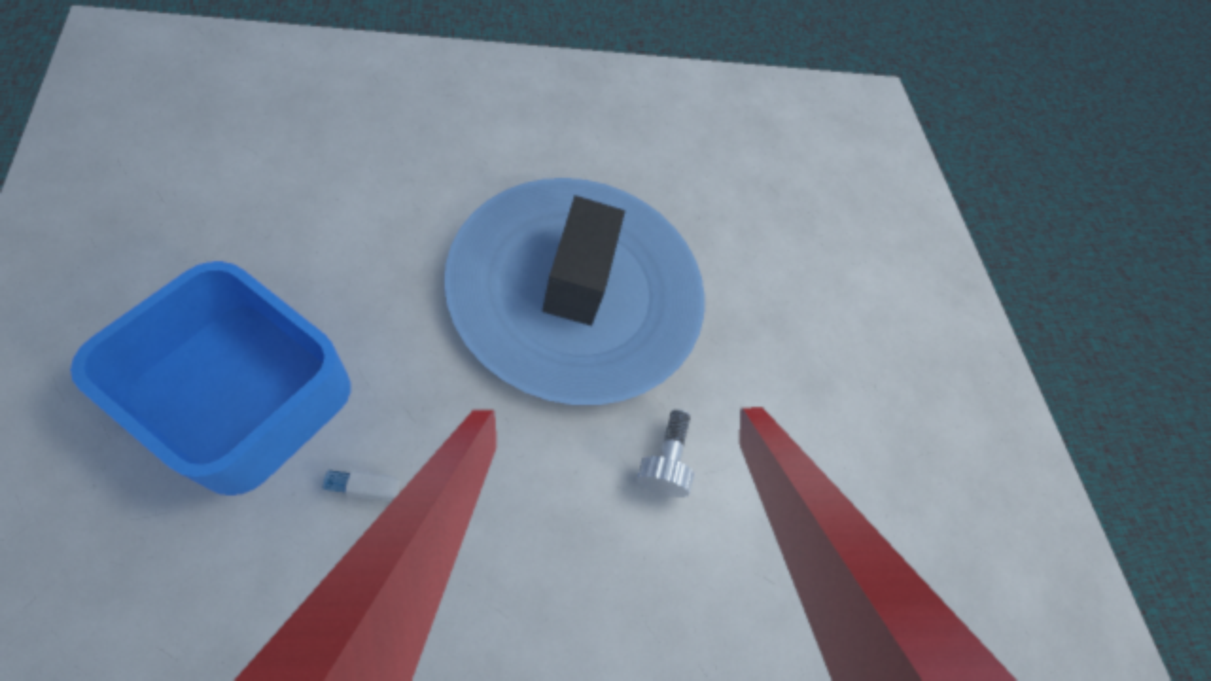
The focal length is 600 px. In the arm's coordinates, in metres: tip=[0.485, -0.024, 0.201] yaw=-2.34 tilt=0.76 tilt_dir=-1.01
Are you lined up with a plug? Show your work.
Plug: at (362, 485)
Spot straight below the gripper: (530, 552)
Offset right in the image ≈ -0.110 m
Offset up in the image ≈ 0.037 m
Image right, in the arm's axes = (cos(yaw), sin(yaw)) = (cos(-2.34), sin(-2.34)) = (-0.696, -0.718)
Image up, in the arm's axes = (-sin(yaw), cos(yaw)) = (0.718, -0.696)
Move = offset right × image right + offset up × image up = -0.110 × (-0.696, -0.718) + 0.037 × (0.718, -0.696) = (0.103, 0.053) m
Goal = tip + move = (0.485, -0.024) + (0.103, 0.053) = (0.588, 0.029) m
Length of the move = √(0.103² + 0.053²) = 0.116 m
Lined up (within 0.02 m)? 0.116 ≥ 0.02, so no
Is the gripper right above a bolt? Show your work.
Bolt: at (666, 466)
Spot straight below the gripper: (530, 552)
Offset right in the image ≈ 0.086 m
Offset up in the image ≈ 0.052 m
Image right, in the arm's axes = (cos(yaw), sin(yaw)) = (cos(-2.34), sin(-2.34)) = (-0.696, -0.718)
Image up, in the arm's axes = (-sin(yaw), cos(yaw)) = (0.718, -0.696)
Move = offset right × image right + offset up × image up = 0.086 × (-0.696, -0.718) + 0.052 × (0.718, -0.696) = (-0.023, -0.098) m
Goal = tip + move = (0.485, -0.024) + (-0.023, -0.098) = (0.462, -0.122) m
Length of the move = √((-0.023)² + (-0.098)²) = 0.101 m
Lined up (within 0.02 m)? 0.101 ≥ 0.02, so no
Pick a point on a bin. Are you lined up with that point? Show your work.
Bin: at (214, 377)
Spot straight below the gripper: (530, 552)
Offset right in the image ≈ -0.219 m
Offset up in the image ≈ 0.108 m
Image right, in the arm's axes = (cos(yaw), sin(yaw)) = (cos(-2.34), sin(-2.34)) = (-0.696, -0.718)
Image up, in the arm's axes = (-sin(yaw), cos(yaw)) = (0.718, -0.696)
Move = offset right × image right + offset up × image up = -0.219 × (-0.696, -0.718) + 0.108 × (0.718, -0.696) = (0.230, 0.082) m
Goal = tip + move = (0.485, -0.024) + (0.230, 0.082) = (0.715, 0.058) m
Length of the move = √(0.230² + 0.082²) = 0.244 m
Lined up (within 0.02 m)? 0.244 ≥ 0.02, so no
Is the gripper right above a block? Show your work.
Block: at (583, 260)
Spot straight below the gripper: (530, 552)
Offset right in the image ≈ 0.024 m
Offset up in the image ≈ 0.196 m
Image right, in the arm's axes = (cos(yaw), sin(yaw)) = (cos(-2.34), sin(-2.34)) = (-0.696, -0.718)
Image up, in the arm's axes = (-sin(yaw), cos(yaw)) = (0.718, -0.696)
Move = offset right × image right + offset up × image up = 0.024 × (-0.696, -0.718) + 0.196 × (0.718, -0.696) = (0.124, -0.154) m
Goal = tip + move = (0.485, -0.024) + (0.124, -0.154) = (0.609, -0.178) m
Length of the move = √(0.124² + (-0.154)²) = 0.198 m
Lined up (within 0.02 m)? 0.198 ≥ 0.02, so no
